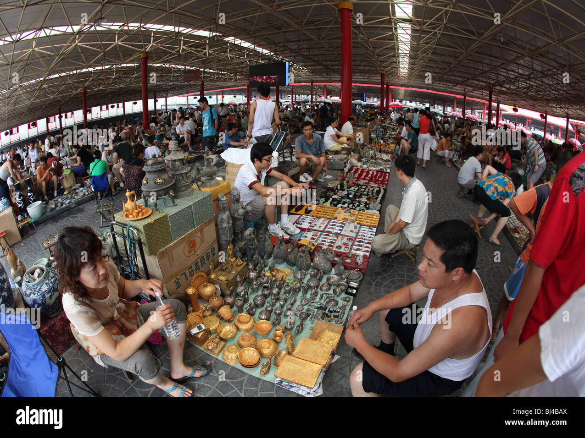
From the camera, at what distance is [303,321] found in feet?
9.86

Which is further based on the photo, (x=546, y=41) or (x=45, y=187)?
(x=546, y=41)

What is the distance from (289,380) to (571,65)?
704 inches

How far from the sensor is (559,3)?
8.56m

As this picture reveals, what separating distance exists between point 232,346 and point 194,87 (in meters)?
38.2

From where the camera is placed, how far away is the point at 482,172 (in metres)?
5.32

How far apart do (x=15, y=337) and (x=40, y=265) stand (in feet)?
3.15

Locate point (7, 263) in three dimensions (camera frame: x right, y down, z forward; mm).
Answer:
(-3775, 586, 4111)

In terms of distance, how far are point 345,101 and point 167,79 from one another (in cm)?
2198

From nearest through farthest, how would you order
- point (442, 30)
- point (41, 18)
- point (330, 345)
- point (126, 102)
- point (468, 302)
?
point (468, 302) < point (330, 345) < point (41, 18) < point (442, 30) < point (126, 102)

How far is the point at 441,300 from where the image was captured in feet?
5.82

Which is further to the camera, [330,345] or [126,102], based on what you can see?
[126,102]

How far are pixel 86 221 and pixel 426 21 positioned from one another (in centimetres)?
1384

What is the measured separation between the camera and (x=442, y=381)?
177 centimetres

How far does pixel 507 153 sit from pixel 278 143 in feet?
19.4

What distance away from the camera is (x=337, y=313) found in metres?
3.07

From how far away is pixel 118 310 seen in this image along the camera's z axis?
2316mm

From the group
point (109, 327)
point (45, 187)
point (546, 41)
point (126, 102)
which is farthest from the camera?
point (126, 102)

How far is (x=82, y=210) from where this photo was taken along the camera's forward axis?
6.12m

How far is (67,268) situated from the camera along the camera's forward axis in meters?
1.80

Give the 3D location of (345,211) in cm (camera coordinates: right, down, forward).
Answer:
(92, -13, 541)

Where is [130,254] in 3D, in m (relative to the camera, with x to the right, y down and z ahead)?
(-1.47, 0.32, 2.81)

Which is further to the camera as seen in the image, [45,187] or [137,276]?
[45,187]
